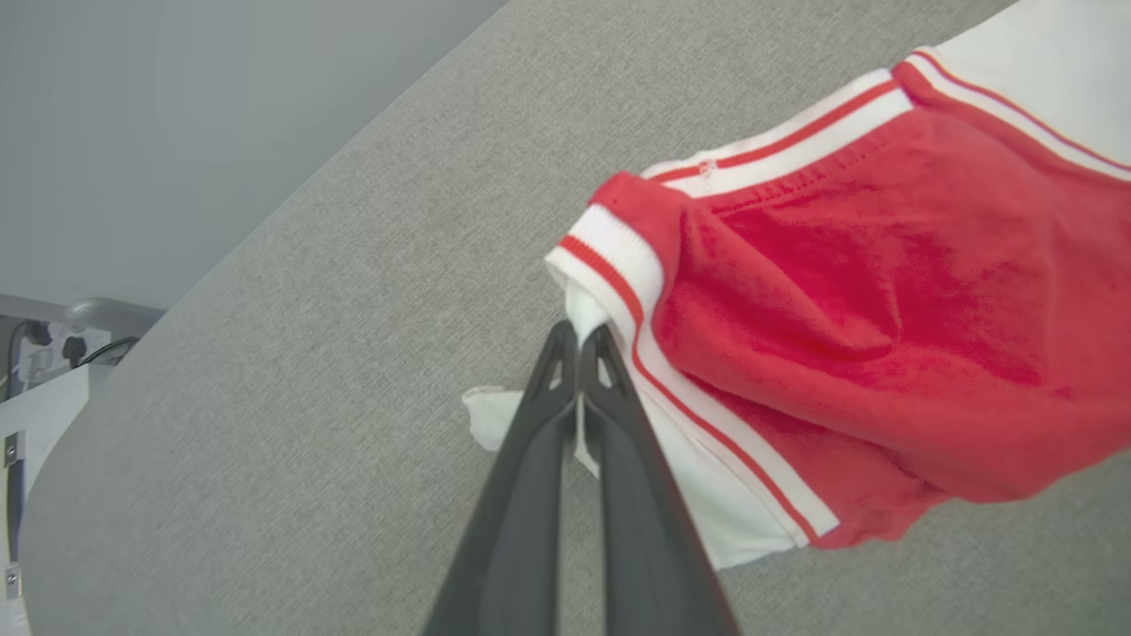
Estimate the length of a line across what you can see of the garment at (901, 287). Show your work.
Actual size ≈ 17.2 cm
Endpoints: (822, 100), (993, 501)
Size in pixels = √((993 − 822)² + (501 − 100)²) = 436 px
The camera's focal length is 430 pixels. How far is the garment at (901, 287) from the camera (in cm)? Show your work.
Distance = focal length × actual size ÷ size in pixels = 430 × 17.2 ÷ 436 = 17.0 cm
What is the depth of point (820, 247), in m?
0.170
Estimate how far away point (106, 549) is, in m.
0.229
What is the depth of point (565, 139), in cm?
22.8
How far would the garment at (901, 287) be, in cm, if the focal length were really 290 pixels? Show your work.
Distance = focal length × actual size ÷ size in pixels = 290 × 17.2 ÷ 436 = 11.4 cm
